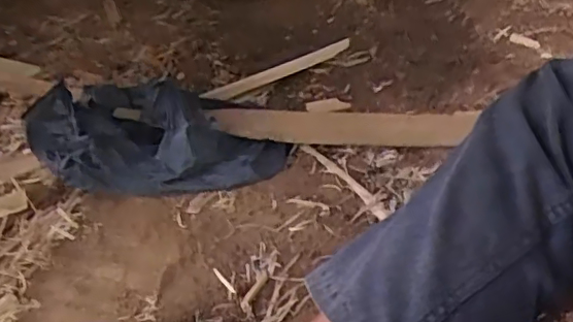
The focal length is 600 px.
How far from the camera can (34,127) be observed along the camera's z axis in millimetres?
778

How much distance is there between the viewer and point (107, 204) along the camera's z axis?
29.85 inches

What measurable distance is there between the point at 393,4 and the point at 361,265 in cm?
81.7

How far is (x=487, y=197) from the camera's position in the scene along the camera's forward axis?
1.383ft

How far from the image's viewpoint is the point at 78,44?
116.3cm

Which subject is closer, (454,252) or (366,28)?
(454,252)

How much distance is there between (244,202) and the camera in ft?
2.46

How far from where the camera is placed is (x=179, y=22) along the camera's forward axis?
118.9cm

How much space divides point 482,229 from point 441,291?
0.05 m

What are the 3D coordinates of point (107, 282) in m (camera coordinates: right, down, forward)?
(-0.197, 0.134, 0.664)

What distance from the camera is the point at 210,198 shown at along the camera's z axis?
749 mm

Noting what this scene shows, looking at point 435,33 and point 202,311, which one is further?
point 435,33

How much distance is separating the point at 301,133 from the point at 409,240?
1.208 ft

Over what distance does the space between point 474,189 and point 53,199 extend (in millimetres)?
545

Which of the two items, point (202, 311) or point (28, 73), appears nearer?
point (202, 311)

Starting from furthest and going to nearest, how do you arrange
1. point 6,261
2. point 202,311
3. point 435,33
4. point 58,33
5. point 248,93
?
point 58,33
point 435,33
point 248,93
point 6,261
point 202,311

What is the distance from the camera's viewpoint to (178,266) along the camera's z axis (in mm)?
680

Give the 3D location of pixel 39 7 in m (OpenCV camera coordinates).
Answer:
(-0.595, -0.369, 1.452)

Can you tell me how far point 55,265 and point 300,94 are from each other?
426 mm

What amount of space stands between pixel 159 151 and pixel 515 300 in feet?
1.49

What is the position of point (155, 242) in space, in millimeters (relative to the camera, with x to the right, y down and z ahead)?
(-154, 95, 705)

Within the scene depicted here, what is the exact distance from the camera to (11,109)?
0.94m

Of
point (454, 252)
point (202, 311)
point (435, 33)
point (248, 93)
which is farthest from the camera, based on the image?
point (435, 33)
